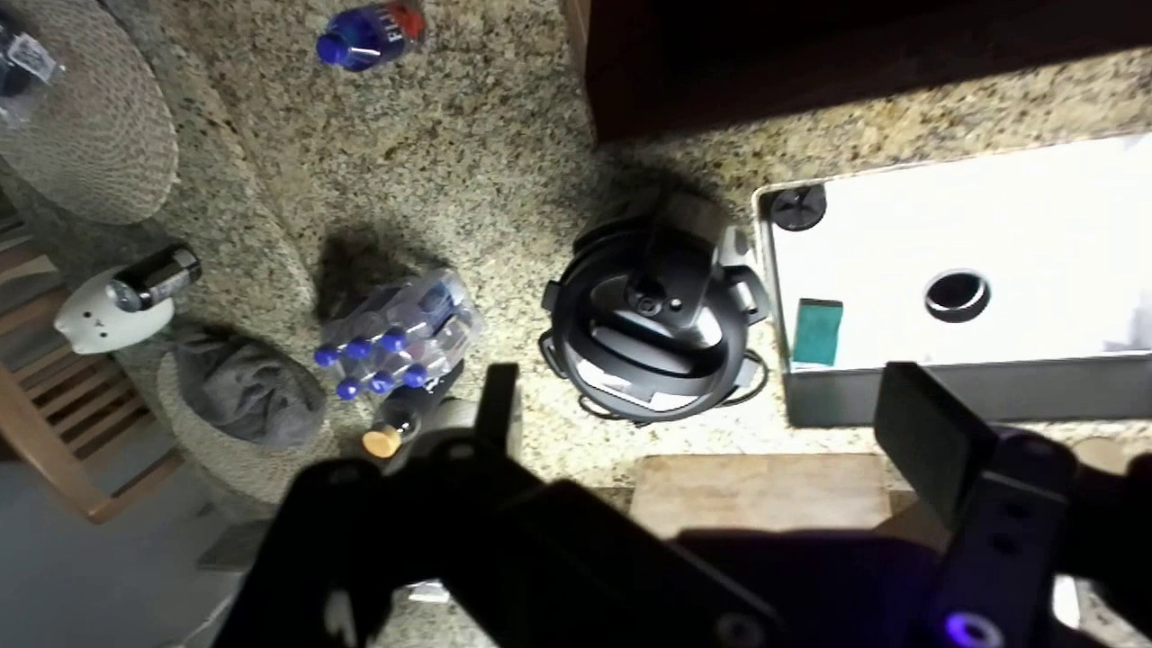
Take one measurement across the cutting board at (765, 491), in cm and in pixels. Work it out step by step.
Physical size: about 37.6 cm
Endpoints: (634, 498), (884, 486)
Size in the image = sqrt((884 - 634)^2 + (498 - 486)^2) = 250 px
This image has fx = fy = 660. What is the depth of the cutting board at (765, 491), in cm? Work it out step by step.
Distance = focal length * physical size / size in the image = 660 * 37.6 / 250 = 99.3 cm
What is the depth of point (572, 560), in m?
0.083
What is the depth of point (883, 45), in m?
1.016
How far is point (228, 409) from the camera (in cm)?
110.6
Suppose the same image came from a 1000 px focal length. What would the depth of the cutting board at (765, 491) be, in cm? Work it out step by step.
Distance = focal length * physical size / size in the image = 1000 * 37.6 / 250 = 150.4 cm
